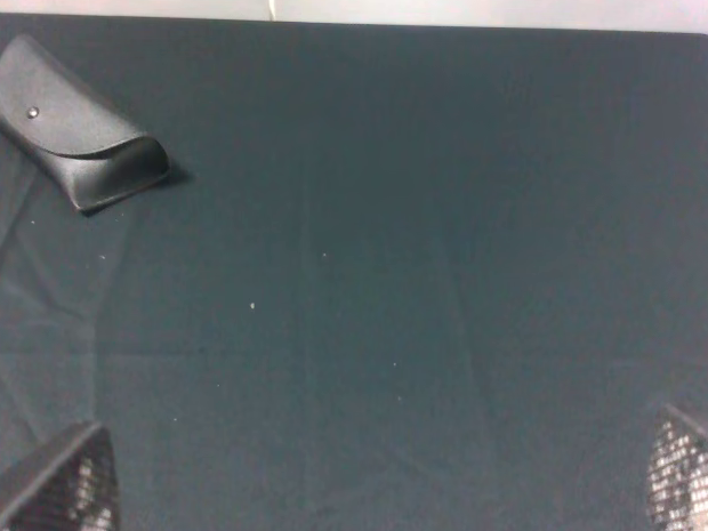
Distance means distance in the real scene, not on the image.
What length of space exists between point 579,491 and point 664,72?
411mm

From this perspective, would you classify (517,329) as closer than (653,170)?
Yes

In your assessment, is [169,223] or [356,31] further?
[356,31]

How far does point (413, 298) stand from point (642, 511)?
0.580 ft

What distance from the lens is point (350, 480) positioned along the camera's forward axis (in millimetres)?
373

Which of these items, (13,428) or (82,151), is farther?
(82,151)

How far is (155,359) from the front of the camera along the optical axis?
418 millimetres

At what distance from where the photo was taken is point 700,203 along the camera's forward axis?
1.693 feet

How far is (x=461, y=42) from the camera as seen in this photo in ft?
2.107

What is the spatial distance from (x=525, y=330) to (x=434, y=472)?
0.373 feet

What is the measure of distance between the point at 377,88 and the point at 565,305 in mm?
256

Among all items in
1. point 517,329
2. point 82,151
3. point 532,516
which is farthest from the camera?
point 82,151

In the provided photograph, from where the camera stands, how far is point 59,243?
474 mm

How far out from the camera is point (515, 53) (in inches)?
24.97

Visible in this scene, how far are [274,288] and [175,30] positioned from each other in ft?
1.034

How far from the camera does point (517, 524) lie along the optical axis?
36.2 cm

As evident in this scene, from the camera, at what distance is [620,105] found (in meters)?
0.589

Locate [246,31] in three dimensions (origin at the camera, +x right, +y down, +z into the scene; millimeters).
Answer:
(-99, -214, 643)

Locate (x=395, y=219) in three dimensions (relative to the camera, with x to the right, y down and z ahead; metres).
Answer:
(0.030, -0.033, 0.497)

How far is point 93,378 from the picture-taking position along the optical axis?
1.340ft

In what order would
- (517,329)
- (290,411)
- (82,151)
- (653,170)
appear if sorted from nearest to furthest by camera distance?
(290,411) < (517,329) < (82,151) < (653,170)

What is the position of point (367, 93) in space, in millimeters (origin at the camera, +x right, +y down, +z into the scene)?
(11, -146, 591)

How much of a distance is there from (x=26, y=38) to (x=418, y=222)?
0.348 m
